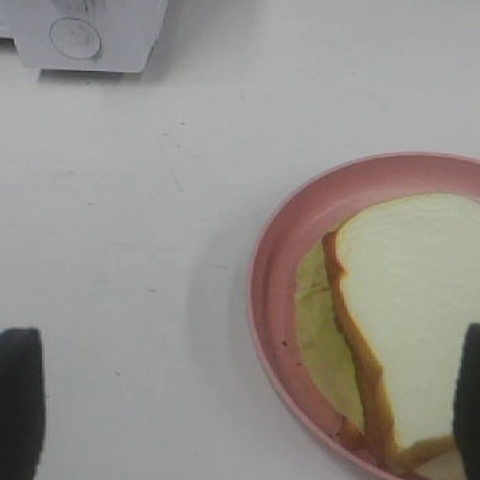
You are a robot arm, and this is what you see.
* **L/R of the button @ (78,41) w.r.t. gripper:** left
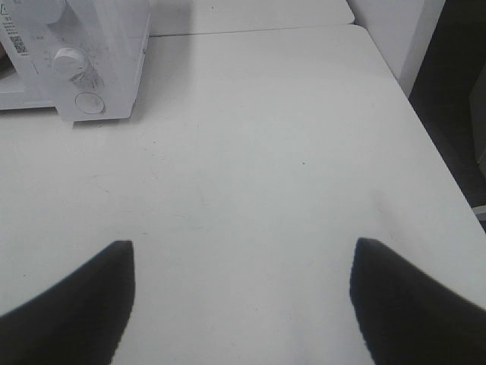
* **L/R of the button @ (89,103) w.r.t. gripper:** left
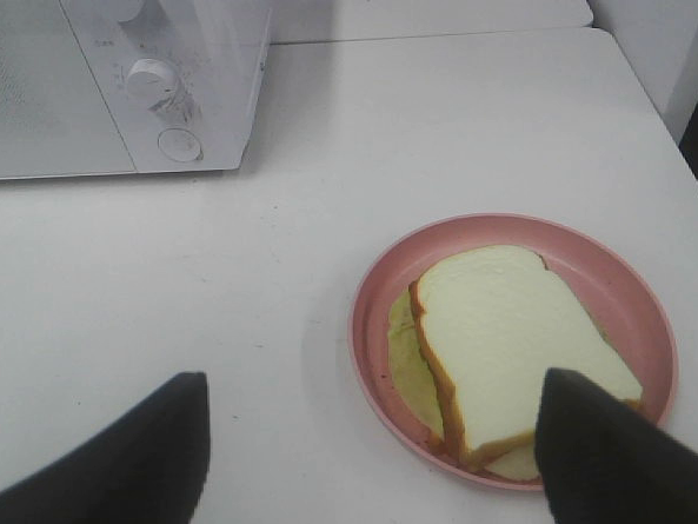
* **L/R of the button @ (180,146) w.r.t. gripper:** left
